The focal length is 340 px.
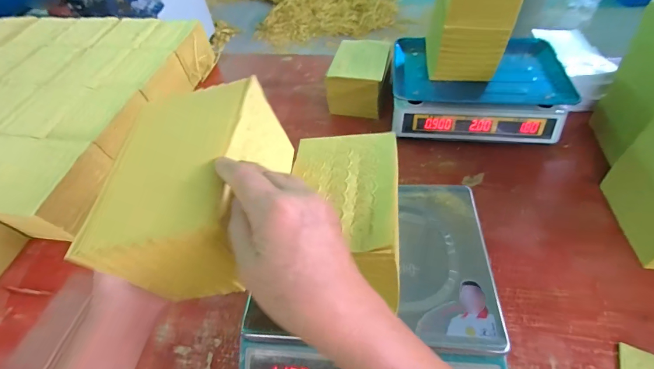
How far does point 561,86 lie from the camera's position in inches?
24.59

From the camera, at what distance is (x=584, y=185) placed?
602 mm

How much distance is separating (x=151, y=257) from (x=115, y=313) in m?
0.075

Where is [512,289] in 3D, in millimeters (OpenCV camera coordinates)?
(274, 156, 498)

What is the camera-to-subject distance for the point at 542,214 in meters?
0.573

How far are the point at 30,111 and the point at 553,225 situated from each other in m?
1.015

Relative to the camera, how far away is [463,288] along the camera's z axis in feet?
1.303

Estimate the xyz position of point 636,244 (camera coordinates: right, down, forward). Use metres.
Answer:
(0.472, 0.091, 0.514)

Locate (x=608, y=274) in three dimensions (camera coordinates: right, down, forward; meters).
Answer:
(0.416, 0.132, 0.497)

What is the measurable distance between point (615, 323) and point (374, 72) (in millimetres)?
565

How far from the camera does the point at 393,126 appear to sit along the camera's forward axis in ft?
2.258

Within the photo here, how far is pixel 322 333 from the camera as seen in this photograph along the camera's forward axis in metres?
0.195

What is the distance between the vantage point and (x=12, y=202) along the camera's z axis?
1.827 ft

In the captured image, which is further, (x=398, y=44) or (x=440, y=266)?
(x=398, y=44)

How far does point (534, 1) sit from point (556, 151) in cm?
182.4

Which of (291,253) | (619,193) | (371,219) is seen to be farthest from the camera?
(619,193)

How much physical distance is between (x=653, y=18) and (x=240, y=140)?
0.691m

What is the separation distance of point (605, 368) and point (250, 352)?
440 mm

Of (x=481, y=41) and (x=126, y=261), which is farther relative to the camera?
(x=481, y=41)

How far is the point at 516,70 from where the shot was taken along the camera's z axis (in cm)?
70.3

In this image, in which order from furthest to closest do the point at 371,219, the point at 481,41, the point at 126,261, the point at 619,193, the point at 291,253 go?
the point at 481,41 > the point at 619,193 > the point at 371,219 > the point at 126,261 > the point at 291,253

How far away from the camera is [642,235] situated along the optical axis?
0.502 metres

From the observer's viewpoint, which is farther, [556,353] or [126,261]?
[556,353]
